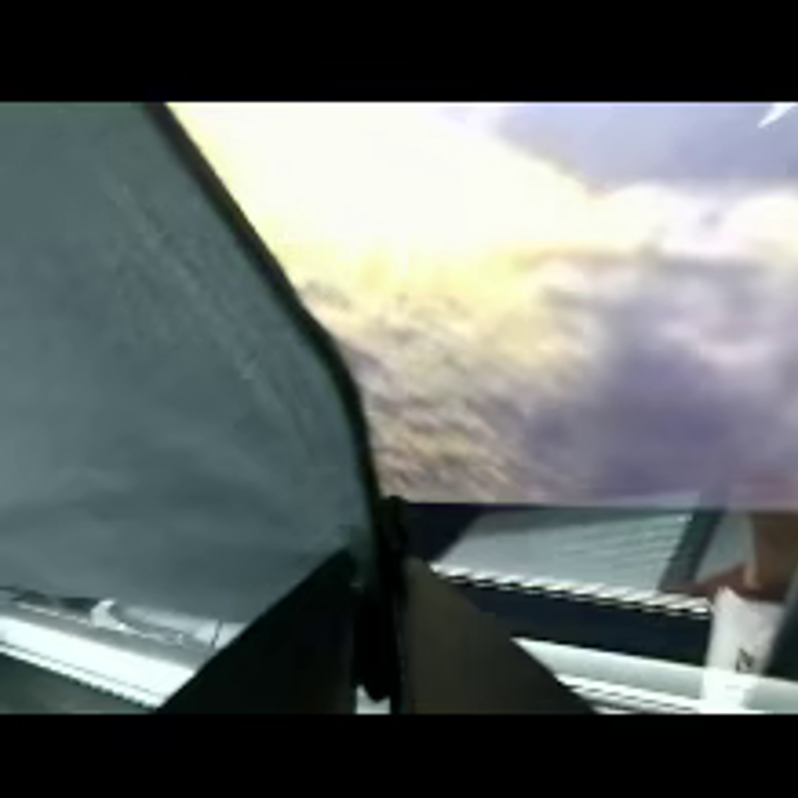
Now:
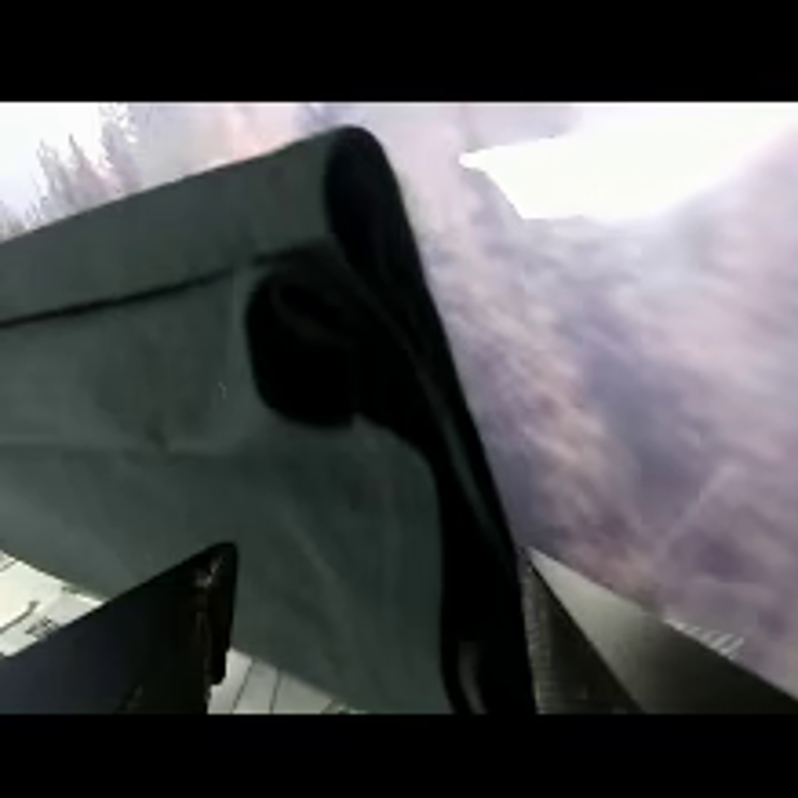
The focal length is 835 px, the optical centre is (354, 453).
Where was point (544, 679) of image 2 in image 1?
on the gripper
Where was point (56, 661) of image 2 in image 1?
on the gripper
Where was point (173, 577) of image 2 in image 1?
on the gripper
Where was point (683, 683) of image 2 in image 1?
on the gripper
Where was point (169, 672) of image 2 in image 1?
on the gripper
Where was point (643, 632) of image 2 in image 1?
on the gripper
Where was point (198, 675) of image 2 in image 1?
on the gripper
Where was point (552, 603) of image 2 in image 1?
on the gripper
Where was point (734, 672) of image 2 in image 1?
on the gripper
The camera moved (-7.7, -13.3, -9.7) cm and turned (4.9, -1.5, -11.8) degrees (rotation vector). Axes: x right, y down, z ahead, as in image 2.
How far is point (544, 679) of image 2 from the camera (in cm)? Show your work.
In image 1: it moves with the camera, so can't triangulate
Depth ≈ 15.0 cm
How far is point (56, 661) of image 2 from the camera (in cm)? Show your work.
In image 1: it moves with the camera, so can't triangulate
Depth ≈ 11.0 cm
